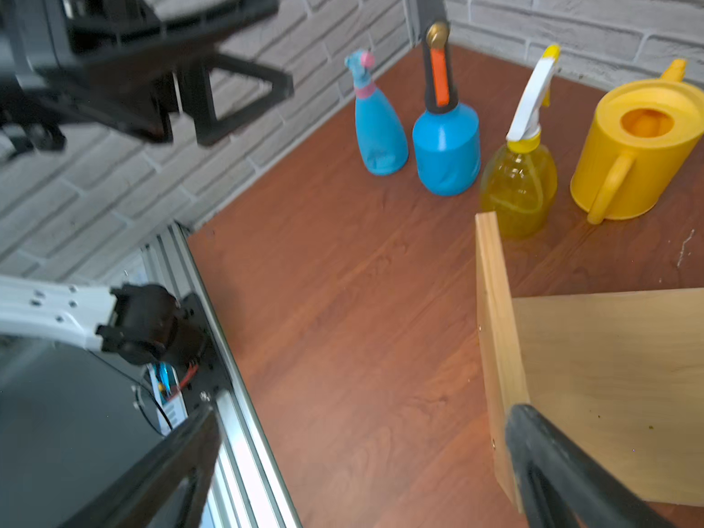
Query: In this image, how far are the gripper's fingertips from the plywood shelf rack located at (651, 383)? Measure in cm. Use a full sentence.
Result: From the end effector fingertips to the plywood shelf rack located at (651, 383) it is 28.8 centimeters.
